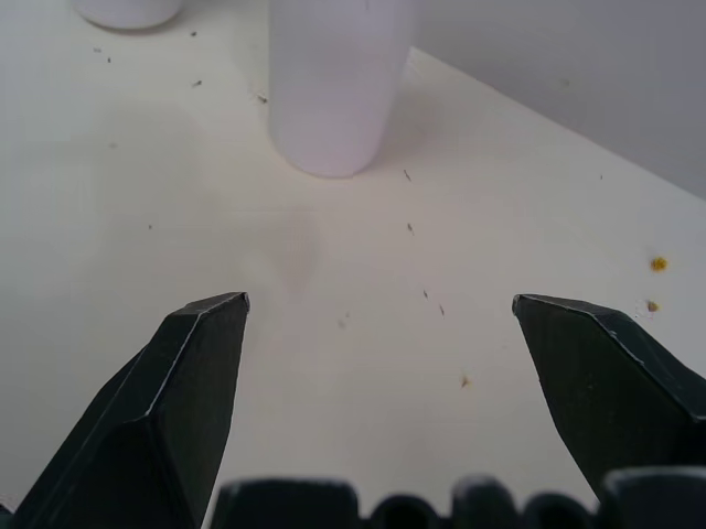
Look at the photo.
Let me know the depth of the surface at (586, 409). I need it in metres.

0.076 metres or so.

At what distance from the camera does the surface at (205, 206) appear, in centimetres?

Its depth is about 26.6 centimetres.

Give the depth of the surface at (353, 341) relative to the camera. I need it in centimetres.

Looks like 24.1 centimetres.

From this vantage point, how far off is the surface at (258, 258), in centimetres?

The camera is 25.7 centimetres from the surface at (258, 258).

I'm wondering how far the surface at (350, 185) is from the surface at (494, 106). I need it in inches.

6.8 inches or so.

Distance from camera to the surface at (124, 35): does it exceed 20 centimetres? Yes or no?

yes

